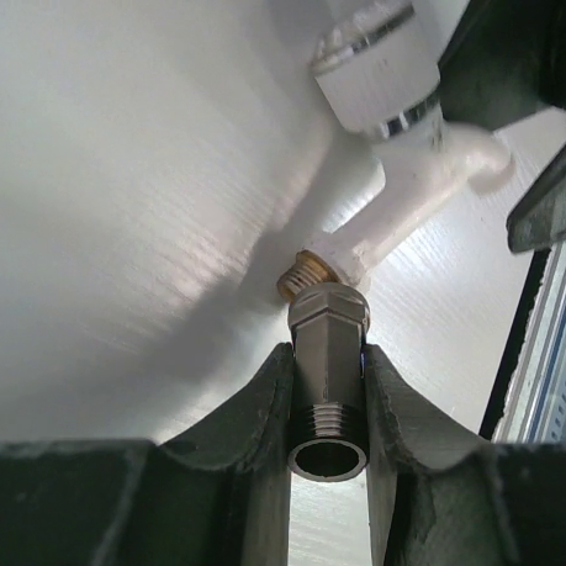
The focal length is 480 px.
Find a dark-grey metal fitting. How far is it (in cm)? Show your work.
Pixel: (328, 313)
Edge pixels: (327, 481), (329, 283)
Size in the image = √((329 - 327)² + (481 - 283)²) = 198 px
Real size ≈ 5.7 cm
Distance from the camera = focal length × real size / size in the image = 480 × 5.7 / 198 = 13.8 cm
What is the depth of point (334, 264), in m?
0.152
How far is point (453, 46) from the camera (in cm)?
17.4
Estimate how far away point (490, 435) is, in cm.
31.2
